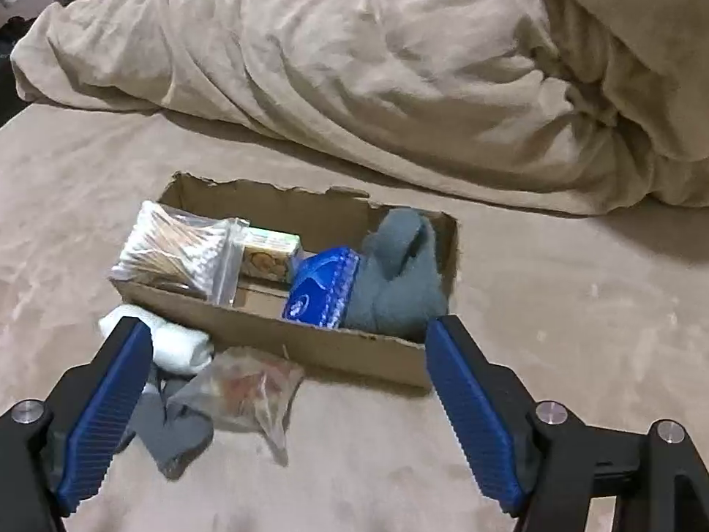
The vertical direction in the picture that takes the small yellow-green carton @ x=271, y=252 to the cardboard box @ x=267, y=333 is down.
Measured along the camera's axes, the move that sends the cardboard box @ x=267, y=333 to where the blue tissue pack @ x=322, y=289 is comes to 39 mm right, 27 mm up and 21 mm forward.
